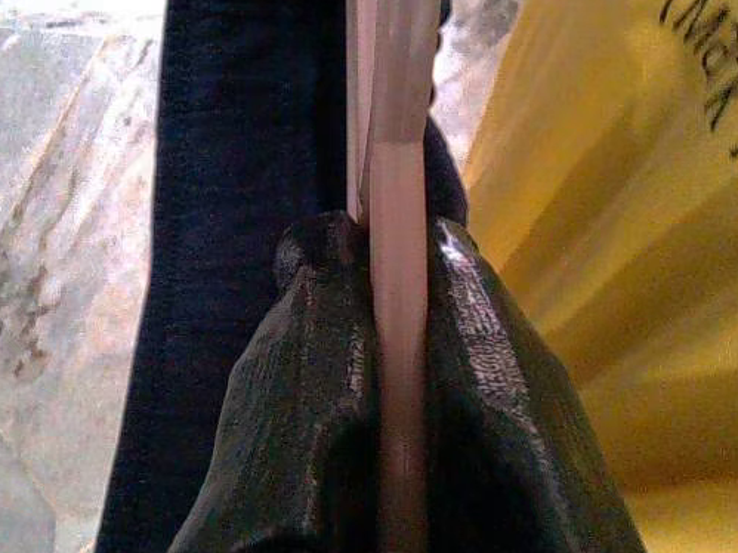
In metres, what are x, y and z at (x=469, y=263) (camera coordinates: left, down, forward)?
(-0.012, -0.002, 0.076)

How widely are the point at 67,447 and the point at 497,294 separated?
0.815m

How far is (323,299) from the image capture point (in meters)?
0.071

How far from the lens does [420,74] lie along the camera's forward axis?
73mm

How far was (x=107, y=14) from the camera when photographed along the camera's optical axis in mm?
1185

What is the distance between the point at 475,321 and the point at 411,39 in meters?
0.034

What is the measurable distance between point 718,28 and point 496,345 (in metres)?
0.250

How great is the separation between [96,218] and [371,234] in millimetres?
955

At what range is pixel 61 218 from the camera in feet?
3.012

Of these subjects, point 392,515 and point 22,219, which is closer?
point 392,515

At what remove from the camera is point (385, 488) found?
6.8 cm

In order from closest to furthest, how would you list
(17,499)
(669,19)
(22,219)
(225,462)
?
(225,462) → (669,19) → (17,499) → (22,219)

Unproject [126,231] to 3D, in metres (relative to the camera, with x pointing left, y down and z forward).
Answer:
(0.377, -0.069, 0.919)

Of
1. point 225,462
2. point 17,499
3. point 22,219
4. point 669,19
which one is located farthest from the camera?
point 22,219

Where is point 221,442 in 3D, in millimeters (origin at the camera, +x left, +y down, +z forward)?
(15, 17, 61)

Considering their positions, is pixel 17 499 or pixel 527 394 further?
pixel 17 499

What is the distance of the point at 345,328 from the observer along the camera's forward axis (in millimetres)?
67

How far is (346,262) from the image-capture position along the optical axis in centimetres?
7.7

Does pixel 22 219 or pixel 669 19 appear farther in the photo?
pixel 22 219

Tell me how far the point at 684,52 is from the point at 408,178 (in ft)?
0.809

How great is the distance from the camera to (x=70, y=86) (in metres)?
1.069

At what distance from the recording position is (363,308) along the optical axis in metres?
0.071
